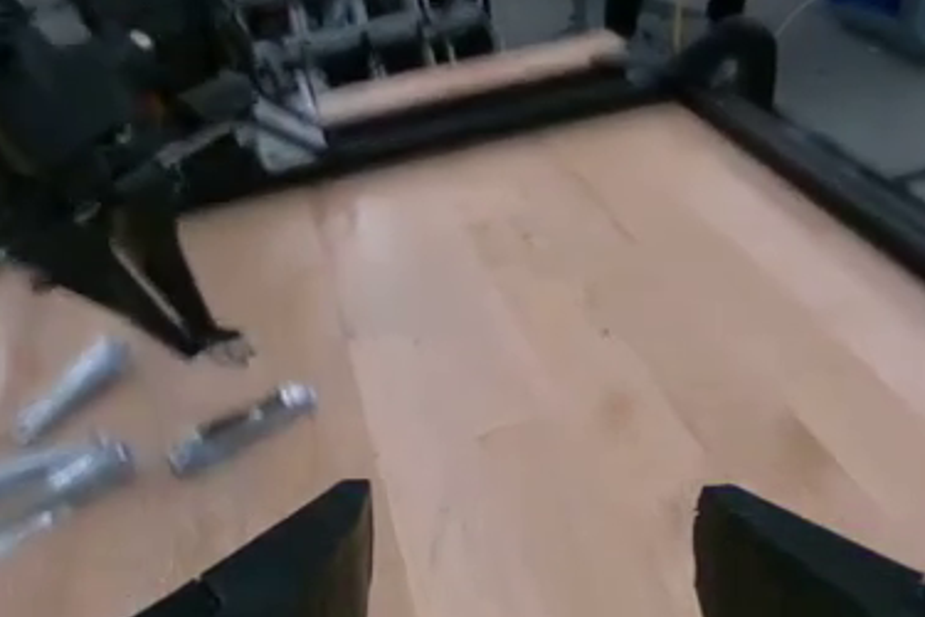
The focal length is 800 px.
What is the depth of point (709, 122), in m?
0.599
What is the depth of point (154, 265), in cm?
35.4
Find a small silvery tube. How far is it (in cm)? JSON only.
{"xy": [97, 366], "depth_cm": 45.1}
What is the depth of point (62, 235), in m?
0.326
